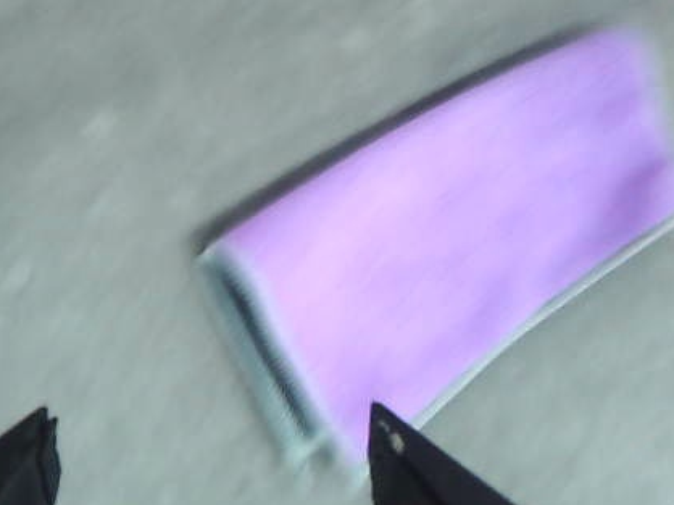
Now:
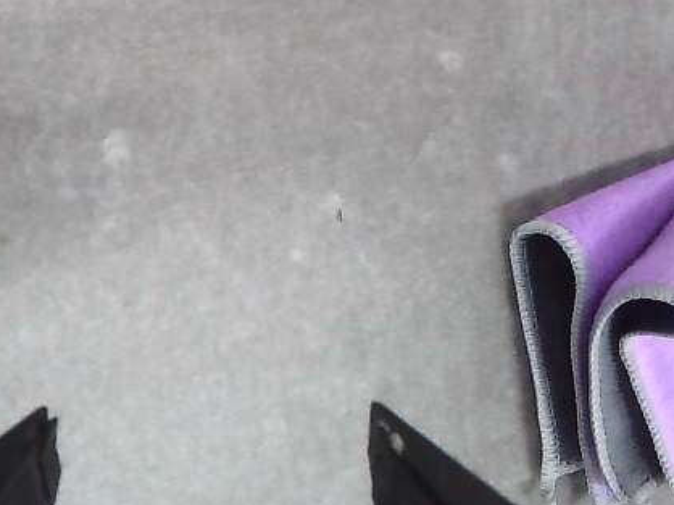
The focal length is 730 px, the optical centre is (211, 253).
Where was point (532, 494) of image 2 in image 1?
[280, 473]
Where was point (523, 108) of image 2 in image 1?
[182, 149]
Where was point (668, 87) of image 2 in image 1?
[325, 90]
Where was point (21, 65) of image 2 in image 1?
out of view
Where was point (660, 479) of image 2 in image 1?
hidden
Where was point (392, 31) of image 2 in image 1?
[31, 117]
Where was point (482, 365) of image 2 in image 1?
[200, 382]
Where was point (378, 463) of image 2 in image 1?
on the gripper
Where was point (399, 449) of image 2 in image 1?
on the gripper
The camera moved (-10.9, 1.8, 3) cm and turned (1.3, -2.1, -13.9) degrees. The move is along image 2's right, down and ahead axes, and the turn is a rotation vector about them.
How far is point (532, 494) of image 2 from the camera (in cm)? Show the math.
Match in image 1: (280, 473)
Lens distortion: small
Without the rotation = (280, 473) rotated by (-1.3, 2.1, 13.9) degrees = (250, 505)
Parallax in x = 250 - 532 = -282 px
Pixels from centre = 250 - 211 = 39 px
Depth = (focal length * move right - pixels from centre * move ahead) / parallax = (730 * (-10.9) - 39 * 3) / (-282) = (-7957 - 117) / (-282) = -8074 / (-282) = 28.6 cm
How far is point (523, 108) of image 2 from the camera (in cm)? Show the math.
Match in image 1: (182, 149)
Lens distortion: small
Without the rotation = (182, 149) rotated by (-1.3, 2.1, 13.9) degrees = (232, 165)
Parallax in x = 232 - 523 = -291 px
Pixels from centre = 232 - 211 = 21 px
Depth = (focal length * move right - pixels from centre * move ahead) / parallax = (730 * (-10.9) - 21 * 3) / (-291) = (-7957 - 63) / (-291) = -8020 / (-291) = 27.6 cm
